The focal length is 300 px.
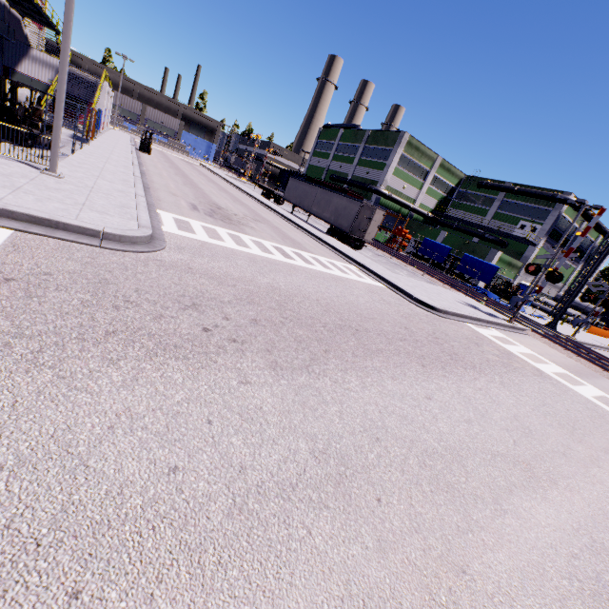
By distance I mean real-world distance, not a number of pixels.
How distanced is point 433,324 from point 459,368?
3897 mm

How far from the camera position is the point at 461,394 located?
6.85m

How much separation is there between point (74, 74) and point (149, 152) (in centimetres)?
873

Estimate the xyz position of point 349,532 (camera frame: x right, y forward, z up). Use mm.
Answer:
(430, 2895, -2166)

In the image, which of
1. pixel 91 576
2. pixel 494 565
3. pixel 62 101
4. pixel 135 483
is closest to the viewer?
pixel 91 576

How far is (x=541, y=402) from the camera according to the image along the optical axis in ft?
27.6

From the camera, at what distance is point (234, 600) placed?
2.12m

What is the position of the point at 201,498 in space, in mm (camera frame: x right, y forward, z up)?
(-902, 2660, -1692)

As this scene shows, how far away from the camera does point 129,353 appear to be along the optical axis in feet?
13.0

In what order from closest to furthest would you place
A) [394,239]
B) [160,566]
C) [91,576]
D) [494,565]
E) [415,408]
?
[91,576] < [160,566] < [494,565] < [415,408] < [394,239]

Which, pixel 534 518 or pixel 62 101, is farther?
pixel 62 101

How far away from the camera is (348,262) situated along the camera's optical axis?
59.2ft

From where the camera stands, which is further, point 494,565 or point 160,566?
point 494,565

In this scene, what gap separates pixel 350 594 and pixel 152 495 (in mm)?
1787

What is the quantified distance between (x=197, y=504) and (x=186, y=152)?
279 ft

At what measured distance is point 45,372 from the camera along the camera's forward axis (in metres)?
3.21

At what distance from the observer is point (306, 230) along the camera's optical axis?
23.1 m

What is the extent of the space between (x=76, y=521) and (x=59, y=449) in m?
0.68

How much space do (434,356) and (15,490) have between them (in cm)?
850

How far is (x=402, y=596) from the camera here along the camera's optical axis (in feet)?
8.40

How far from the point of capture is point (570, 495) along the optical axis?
487 centimetres

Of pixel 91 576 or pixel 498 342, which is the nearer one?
pixel 91 576

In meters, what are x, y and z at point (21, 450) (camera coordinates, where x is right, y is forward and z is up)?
(-2.29, 2.46, -1.18)
